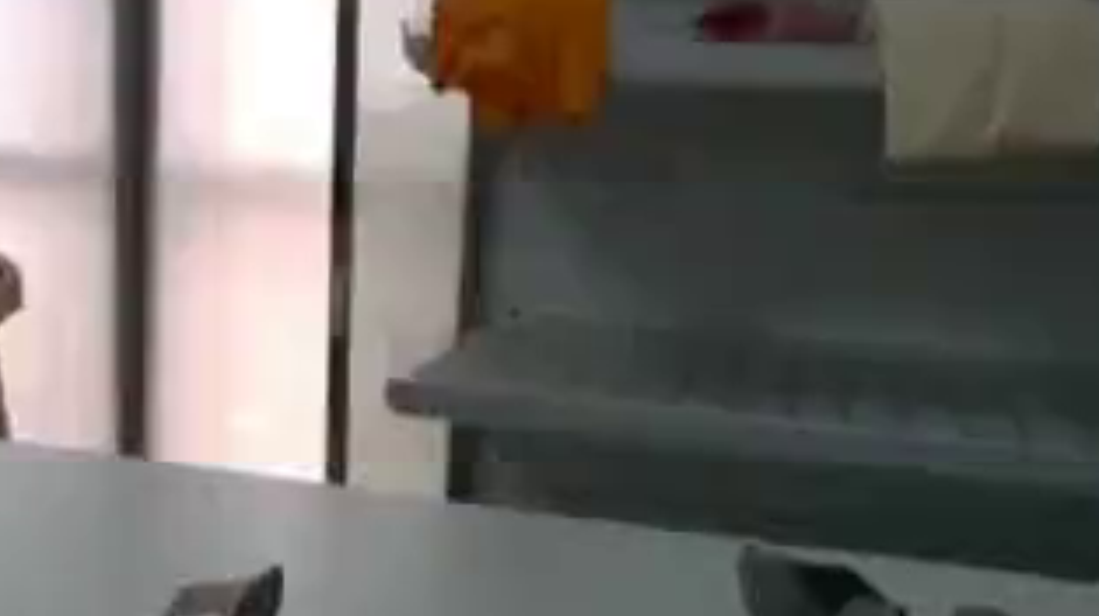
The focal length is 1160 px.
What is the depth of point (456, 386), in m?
1.245
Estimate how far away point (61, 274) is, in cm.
209.5
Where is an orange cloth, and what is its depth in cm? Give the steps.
Location: (523, 26)
Edge pixels: (432, 50), (607, 50)
Size in pixels = 607 - 432 = 175 px
Physical size: about 17.9 cm
Distance from the camera = focal length * physical size / size in pixels = 1160 * 17.9 / 175 = 118.7 cm
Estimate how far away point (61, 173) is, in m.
2.059
